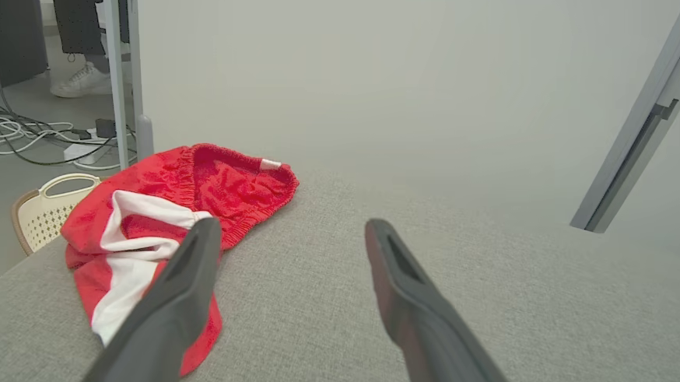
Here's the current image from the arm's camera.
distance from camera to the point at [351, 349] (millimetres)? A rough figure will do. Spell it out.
two hundred fifty-one millimetres
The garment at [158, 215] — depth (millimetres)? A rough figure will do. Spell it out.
two hundred sixty-two millimetres
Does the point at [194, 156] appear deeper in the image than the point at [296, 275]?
yes
